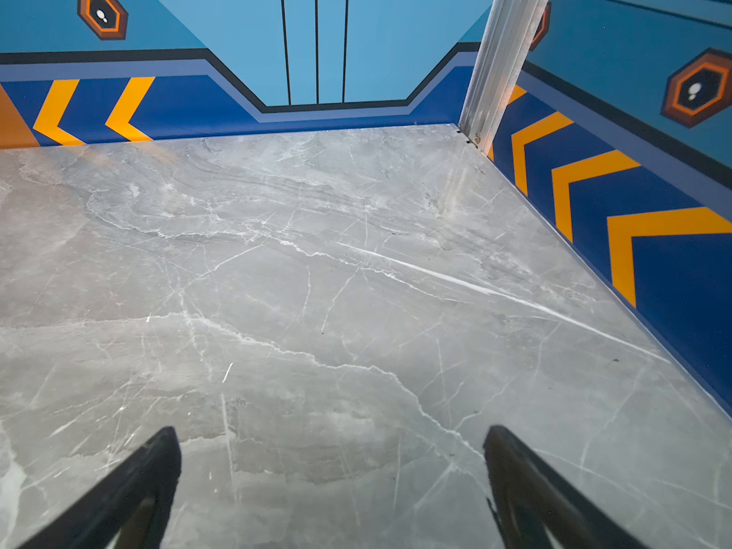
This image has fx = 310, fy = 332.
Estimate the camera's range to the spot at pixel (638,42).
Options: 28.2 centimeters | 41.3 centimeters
28.2 centimeters

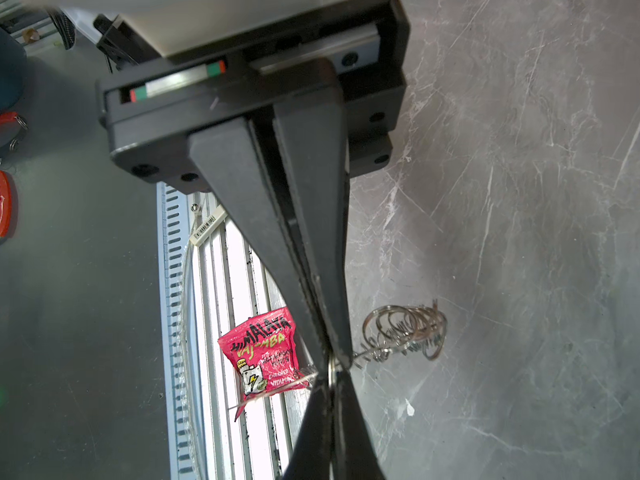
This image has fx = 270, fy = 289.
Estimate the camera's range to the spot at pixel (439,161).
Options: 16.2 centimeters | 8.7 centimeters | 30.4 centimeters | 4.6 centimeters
30.4 centimeters

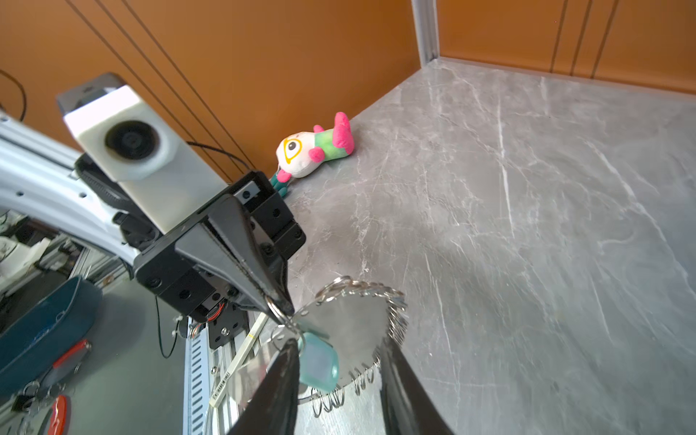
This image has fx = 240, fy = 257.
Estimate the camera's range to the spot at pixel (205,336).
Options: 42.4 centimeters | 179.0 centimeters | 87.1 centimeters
42.4 centimeters

